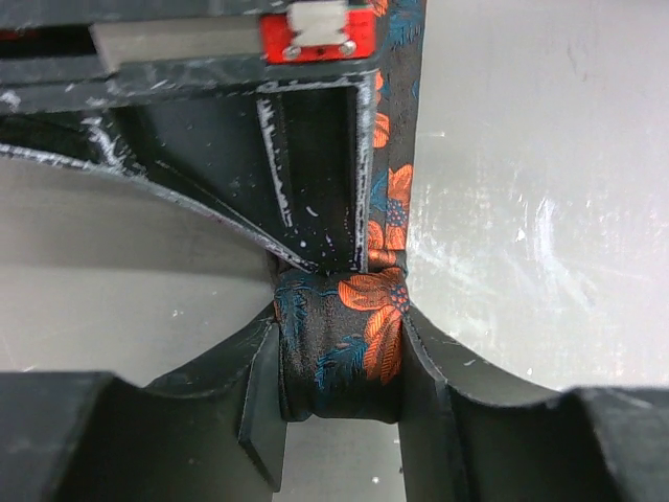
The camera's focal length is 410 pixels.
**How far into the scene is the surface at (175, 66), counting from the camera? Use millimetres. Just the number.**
73

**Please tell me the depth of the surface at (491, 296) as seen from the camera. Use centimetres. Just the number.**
16.4

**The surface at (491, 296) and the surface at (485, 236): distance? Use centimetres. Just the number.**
2.4

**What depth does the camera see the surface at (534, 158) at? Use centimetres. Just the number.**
17.4

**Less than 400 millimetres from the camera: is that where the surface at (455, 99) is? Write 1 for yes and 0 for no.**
1

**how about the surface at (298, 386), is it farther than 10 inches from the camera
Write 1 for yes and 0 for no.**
0

